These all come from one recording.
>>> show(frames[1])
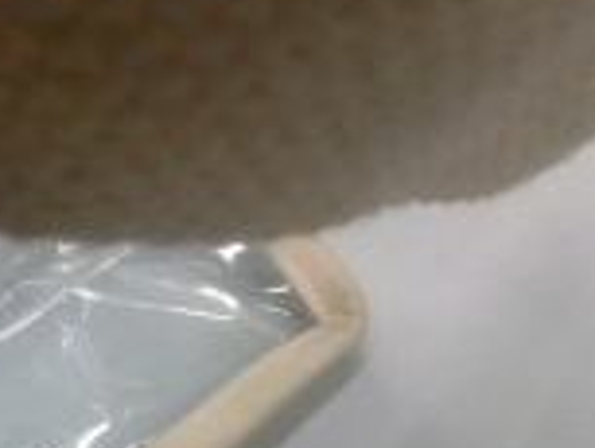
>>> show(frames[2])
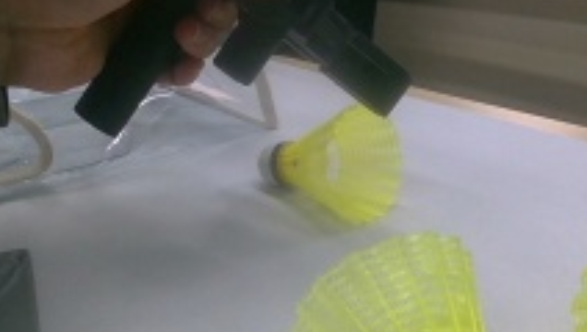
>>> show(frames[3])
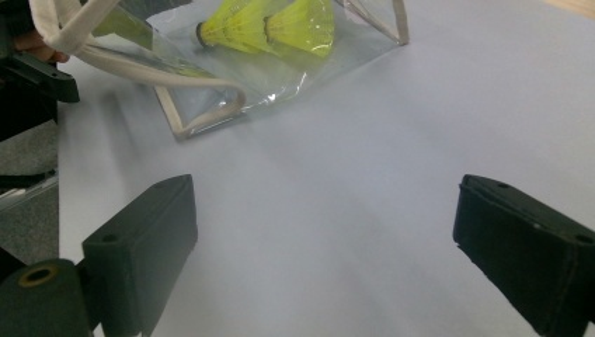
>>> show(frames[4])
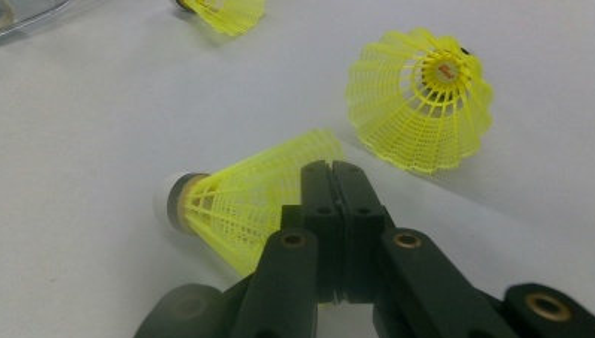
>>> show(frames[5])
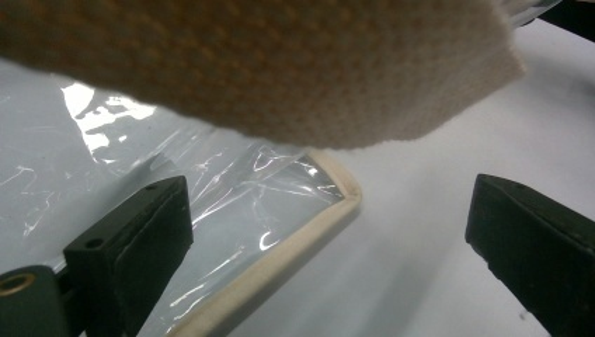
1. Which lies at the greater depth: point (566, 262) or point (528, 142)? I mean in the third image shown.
point (528, 142)
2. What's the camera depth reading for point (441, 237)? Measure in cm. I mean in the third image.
18.9
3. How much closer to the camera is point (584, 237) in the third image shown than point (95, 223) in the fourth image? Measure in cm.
9.5
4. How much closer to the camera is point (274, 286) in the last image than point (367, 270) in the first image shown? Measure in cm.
5.3
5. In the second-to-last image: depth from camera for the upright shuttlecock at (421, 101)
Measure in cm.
18.0
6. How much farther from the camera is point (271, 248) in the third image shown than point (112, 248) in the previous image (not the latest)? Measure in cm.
5.4
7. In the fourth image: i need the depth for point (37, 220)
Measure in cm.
16.2
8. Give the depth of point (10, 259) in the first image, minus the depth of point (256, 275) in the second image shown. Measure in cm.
-11.8
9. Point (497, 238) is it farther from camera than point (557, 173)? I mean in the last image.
No
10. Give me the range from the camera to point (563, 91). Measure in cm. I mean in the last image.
32.5
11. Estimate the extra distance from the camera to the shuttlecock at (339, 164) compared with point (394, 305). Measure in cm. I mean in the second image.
18.0
